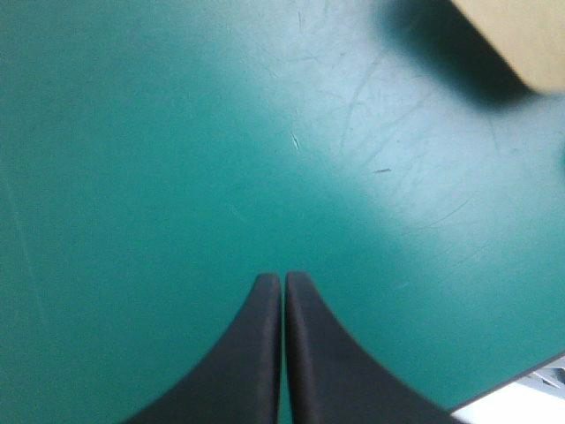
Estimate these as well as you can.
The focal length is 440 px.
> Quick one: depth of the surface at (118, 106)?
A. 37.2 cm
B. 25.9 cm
B
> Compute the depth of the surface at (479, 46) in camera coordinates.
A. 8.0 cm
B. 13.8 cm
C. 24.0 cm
C
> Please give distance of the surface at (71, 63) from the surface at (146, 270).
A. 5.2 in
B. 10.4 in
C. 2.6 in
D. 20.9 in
A
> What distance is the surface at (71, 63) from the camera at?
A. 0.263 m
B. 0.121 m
A
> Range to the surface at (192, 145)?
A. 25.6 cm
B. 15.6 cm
A
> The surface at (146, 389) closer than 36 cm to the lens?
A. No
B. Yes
B
